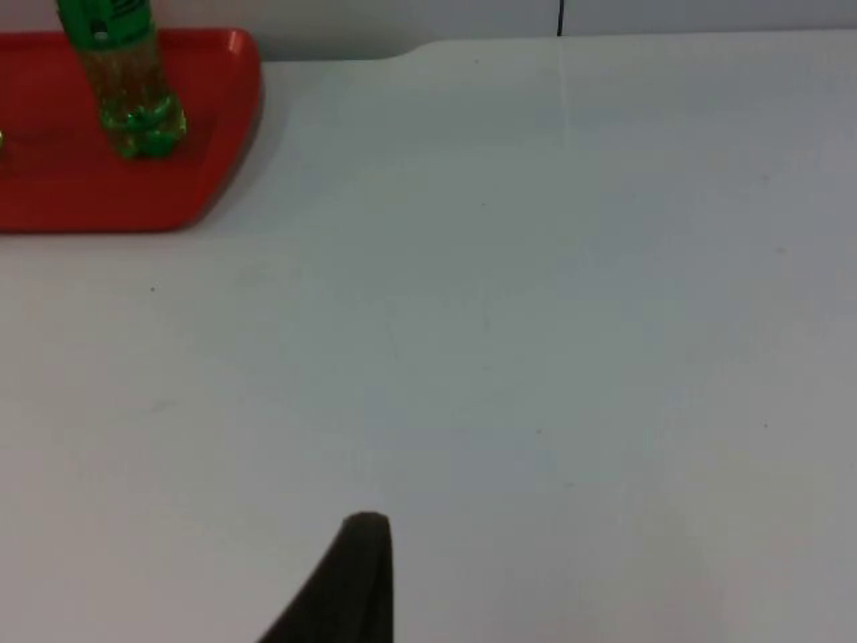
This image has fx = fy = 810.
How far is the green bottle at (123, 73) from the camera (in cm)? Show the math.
True size ≈ 5.1 cm
Opposite edges: (92, 84), (161, 62)
Size in the image = √((161 − 92)² + (84 − 62)²) = 72 px
Distance = focal length × true size ÷ size in the image = 810 × 5.1 ÷ 72 = 57.4 cm
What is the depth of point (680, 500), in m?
0.429
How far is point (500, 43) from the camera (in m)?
0.719
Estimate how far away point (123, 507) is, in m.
0.442
